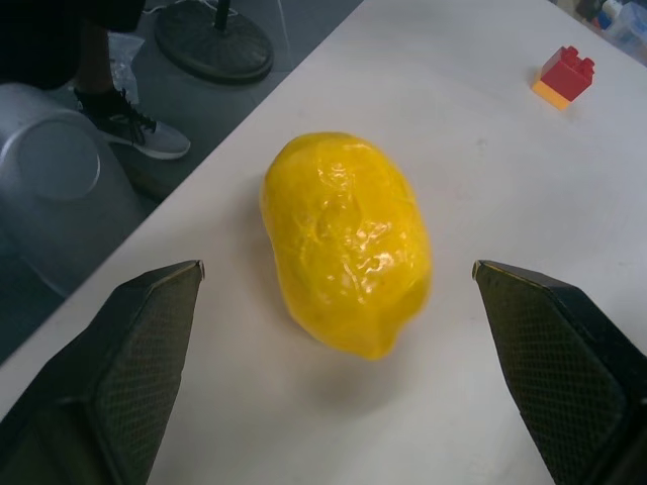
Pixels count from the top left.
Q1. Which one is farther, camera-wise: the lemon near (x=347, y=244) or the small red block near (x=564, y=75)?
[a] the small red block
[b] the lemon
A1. a

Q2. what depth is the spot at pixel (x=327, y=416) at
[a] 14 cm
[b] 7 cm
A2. a

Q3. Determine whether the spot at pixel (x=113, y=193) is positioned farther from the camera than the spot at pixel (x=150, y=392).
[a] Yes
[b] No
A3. a

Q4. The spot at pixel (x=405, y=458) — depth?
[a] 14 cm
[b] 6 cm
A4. a

